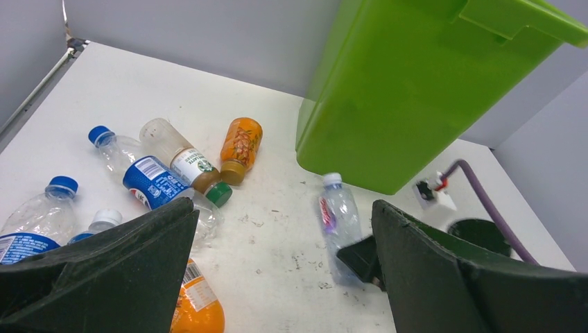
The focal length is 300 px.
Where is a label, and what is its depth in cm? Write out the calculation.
Pixel: (152, 182)
Edges: (140, 200), (168, 168)
Span in pixels = √((168 - 140)² + (200 - 168)²) = 43 px
True span ≈ 5.5 cm
Depth = focal length × true span / span in pixels = 300 × 5.5 / 43 = 38.4 cm
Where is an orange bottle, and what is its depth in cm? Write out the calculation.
Pixel: (245, 133)
Edges: (223, 145), (255, 156)
Span in pixels = √((255 - 223)² + (156 - 145)²) = 34 px
True span ≈ 5.5 cm
Depth = focal length × true span / span in pixels = 300 × 5.5 / 34 = 48.5 cm
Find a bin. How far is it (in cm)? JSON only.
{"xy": [425, 58], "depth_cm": 39.5}
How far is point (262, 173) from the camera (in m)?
0.545
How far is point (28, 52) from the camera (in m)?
0.502
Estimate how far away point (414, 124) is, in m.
0.481
